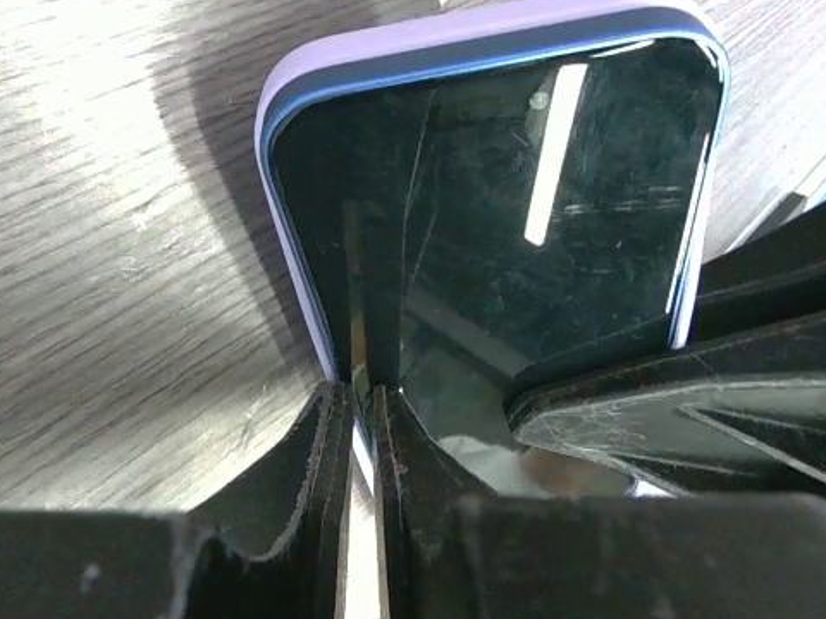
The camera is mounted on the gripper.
camera-to-phone at (x=486, y=176) distance	4.3 in.
the phone at (x=486, y=176) lateral displacement relative to the gripper	Right: 0.8 in.
